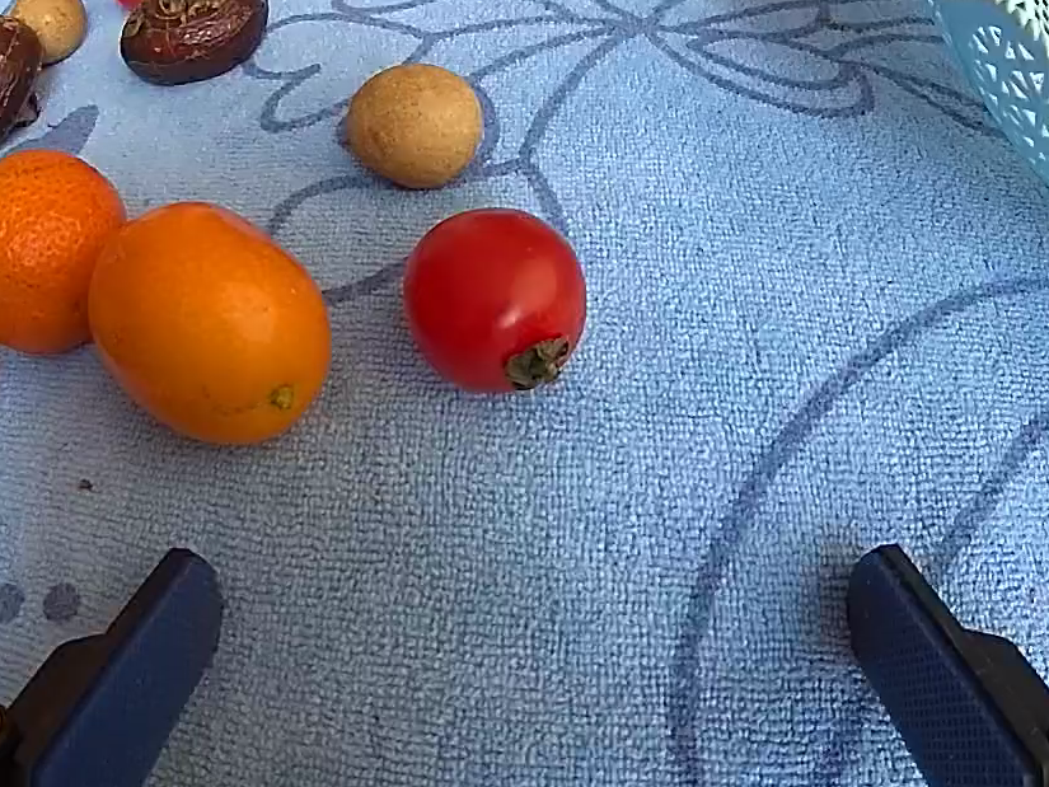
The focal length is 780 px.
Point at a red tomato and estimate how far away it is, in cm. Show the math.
Position in the image: (488, 290)
Opposite edges: (404, 300), (585, 300)
Span in pixels = 585 - 404 = 181 px
Real span ≈ 2.8 cm
Distance = focal length * real span / span in pixels = 780 * 2.8 / 181 = 12.1 cm
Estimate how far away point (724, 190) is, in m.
0.154
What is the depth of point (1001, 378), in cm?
12.7
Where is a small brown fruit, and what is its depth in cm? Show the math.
Position in the image: (411, 123)
Opposite edges: (391, 180), (437, 66)
Span in pixels = sqrt((437 - 391)^2 + (180 - 66)^2) = 123 px
Real span ≈ 2.4 cm
Distance = focal length * real span / span in pixels = 780 * 2.4 / 123 = 15.2 cm
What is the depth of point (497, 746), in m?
0.096
